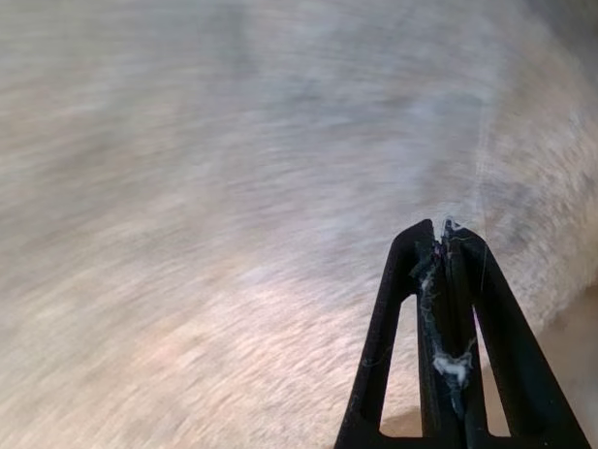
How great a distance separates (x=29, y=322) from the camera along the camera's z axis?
21.1 centimetres

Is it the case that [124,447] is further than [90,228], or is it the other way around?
[124,447]

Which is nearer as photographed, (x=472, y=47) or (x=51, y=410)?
(x=472, y=47)

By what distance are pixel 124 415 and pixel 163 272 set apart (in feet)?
0.301

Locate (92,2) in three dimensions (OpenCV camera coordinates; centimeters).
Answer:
(-4.2, -4.6, 14.3)

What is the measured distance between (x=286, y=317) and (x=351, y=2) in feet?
0.415

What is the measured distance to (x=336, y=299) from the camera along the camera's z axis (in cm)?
24.5

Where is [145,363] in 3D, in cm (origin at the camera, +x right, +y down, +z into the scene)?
(-5.7, 5.3, 24.4)

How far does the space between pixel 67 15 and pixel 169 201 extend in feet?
0.196

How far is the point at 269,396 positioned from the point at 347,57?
0.562 ft

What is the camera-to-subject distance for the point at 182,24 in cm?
15.2

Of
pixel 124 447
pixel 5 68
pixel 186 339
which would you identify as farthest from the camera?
pixel 124 447

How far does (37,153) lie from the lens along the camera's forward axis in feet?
0.549

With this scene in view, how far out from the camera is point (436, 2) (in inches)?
6.41

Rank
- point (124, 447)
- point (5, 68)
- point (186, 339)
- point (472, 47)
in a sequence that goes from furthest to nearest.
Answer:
1. point (124, 447)
2. point (186, 339)
3. point (472, 47)
4. point (5, 68)

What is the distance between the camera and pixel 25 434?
26.0 centimetres

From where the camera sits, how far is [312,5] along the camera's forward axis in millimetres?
156

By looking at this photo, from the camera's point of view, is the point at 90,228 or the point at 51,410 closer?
the point at 90,228

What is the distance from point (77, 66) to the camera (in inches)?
6.02

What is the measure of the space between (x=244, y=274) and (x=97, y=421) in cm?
10.3

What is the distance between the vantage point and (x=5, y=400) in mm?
239

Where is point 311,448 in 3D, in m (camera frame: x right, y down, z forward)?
(0.007, 0.123, 0.340)

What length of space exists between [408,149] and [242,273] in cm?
7.1
